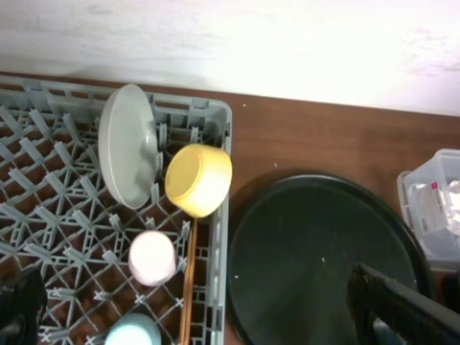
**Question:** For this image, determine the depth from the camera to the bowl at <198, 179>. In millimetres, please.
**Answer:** About 448 millimeters.

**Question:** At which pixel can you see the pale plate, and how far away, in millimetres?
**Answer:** <128, 144>, 480 millimeters

